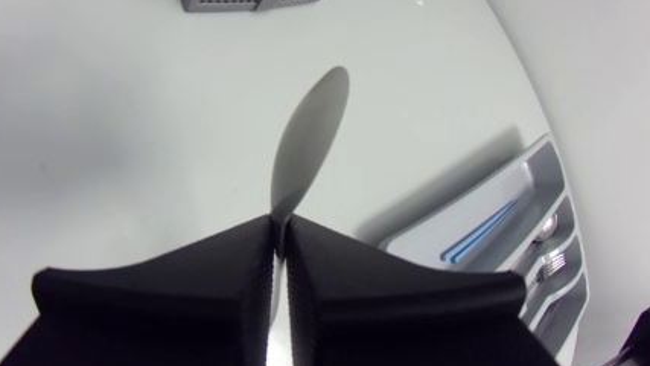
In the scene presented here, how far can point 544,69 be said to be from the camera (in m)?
0.555

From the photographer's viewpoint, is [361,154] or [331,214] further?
[361,154]

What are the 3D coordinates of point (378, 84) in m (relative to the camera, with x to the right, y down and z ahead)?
(0.055, -0.097, 0.337)

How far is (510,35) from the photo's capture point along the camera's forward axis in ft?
1.902

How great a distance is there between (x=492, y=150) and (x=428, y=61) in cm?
14.6

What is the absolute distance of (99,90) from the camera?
0.650ft

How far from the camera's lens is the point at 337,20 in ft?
1.083

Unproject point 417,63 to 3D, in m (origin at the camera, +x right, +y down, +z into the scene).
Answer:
(0.113, -0.137, 0.382)

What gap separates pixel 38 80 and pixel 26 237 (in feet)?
0.363

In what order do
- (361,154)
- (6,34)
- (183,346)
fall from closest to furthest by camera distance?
1. (183,346)
2. (6,34)
3. (361,154)

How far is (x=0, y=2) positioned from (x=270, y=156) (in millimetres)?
267

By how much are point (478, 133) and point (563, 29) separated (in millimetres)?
332

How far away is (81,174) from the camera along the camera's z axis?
183 millimetres

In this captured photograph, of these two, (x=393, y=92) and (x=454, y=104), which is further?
(x=454, y=104)

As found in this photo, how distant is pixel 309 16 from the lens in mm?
312

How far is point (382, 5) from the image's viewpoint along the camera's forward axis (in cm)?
37.8

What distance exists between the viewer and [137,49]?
0.217 meters

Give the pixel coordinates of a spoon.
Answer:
(311, 136)
